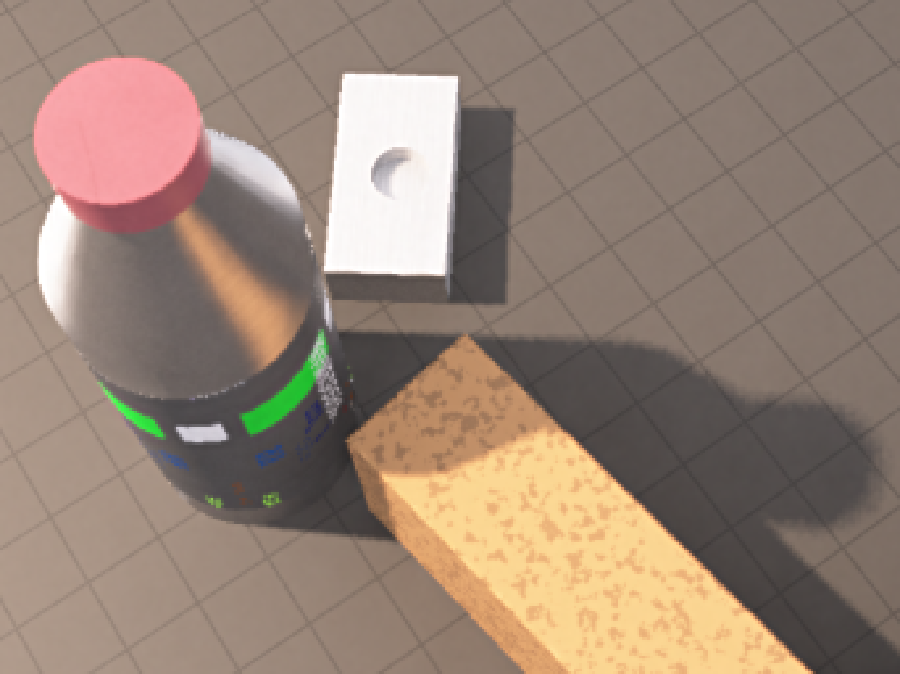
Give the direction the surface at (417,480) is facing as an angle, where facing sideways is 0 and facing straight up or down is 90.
Approximately 90°.

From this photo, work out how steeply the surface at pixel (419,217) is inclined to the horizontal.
Approximately 0°.

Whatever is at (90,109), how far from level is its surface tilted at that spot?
Approximately 0°.

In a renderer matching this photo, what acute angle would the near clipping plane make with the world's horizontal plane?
Approximately 21°.

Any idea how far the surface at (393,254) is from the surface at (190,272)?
Approximately 0.14 meters.

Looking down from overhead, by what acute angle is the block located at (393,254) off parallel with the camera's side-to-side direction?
Approximately 87°.

